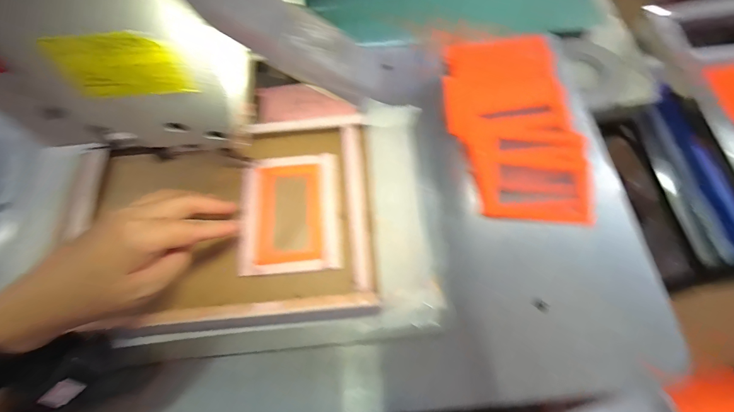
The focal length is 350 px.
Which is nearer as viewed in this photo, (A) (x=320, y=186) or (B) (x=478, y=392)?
(B) (x=478, y=392)

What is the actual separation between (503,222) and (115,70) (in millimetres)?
316

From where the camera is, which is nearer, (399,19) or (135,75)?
(135,75)

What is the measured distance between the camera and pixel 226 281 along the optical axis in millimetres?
319

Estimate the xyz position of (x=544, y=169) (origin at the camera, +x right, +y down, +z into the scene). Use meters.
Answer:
(0.176, -0.037, 0.348)

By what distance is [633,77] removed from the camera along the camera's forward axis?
1.791ft

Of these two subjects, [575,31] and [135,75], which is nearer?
[135,75]

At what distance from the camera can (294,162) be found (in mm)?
369

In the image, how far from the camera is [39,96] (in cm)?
20.0

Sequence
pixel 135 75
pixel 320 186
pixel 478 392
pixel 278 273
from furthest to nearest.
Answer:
pixel 320 186 > pixel 278 273 > pixel 478 392 > pixel 135 75

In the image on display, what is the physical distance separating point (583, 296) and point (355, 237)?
209 millimetres

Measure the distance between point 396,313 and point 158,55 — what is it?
250 mm

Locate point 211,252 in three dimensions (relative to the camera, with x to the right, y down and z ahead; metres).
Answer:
(-0.144, 0.044, 0.326)

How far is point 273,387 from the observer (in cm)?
28.9

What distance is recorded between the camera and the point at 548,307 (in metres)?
0.314

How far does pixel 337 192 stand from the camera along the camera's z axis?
352 millimetres

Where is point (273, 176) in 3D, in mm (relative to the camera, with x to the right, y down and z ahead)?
(-96, -31, 364)

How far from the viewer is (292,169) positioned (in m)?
0.365

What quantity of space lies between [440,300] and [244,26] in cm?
25.9

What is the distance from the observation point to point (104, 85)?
19.5 centimetres

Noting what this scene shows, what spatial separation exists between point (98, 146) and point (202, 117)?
0.770ft

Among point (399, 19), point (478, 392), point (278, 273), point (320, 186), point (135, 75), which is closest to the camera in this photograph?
point (135, 75)

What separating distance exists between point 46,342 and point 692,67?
0.771m
